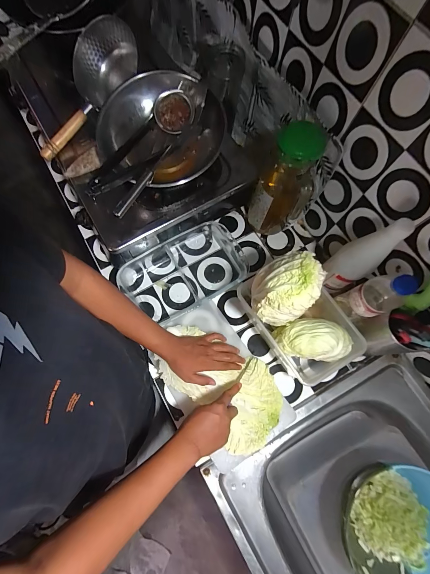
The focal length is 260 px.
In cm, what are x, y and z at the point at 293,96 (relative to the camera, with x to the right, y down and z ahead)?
(14.0, -34.7, 52.3)

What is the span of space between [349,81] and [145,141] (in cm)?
37.4

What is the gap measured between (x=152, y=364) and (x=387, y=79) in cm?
62.0

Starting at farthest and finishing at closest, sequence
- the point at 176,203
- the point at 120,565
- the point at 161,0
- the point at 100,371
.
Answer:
the point at 120,565 → the point at 161,0 → the point at 176,203 → the point at 100,371

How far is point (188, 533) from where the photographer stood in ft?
3.573

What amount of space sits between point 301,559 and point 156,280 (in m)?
0.669

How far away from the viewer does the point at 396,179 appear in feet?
1.497

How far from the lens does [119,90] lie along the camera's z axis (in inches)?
20.47

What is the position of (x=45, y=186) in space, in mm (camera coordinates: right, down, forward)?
(-1128, -658, 1677)

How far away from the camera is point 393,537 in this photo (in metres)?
0.441

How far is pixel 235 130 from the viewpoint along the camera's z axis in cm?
74.9

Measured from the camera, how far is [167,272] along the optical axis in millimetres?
641

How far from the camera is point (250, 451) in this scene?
510mm

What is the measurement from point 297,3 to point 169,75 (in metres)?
0.233

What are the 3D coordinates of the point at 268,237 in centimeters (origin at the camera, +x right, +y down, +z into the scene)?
(12.8, -11.9, 68.1)

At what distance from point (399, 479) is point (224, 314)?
432mm

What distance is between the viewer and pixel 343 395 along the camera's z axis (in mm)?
580

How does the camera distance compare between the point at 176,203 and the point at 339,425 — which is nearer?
the point at 176,203

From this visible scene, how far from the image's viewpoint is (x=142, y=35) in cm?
67.5

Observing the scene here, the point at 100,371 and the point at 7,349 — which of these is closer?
the point at 7,349

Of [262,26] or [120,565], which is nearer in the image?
[262,26]

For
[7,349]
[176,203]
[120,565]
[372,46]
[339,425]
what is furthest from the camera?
[120,565]

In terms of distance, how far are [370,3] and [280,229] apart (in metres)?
0.384
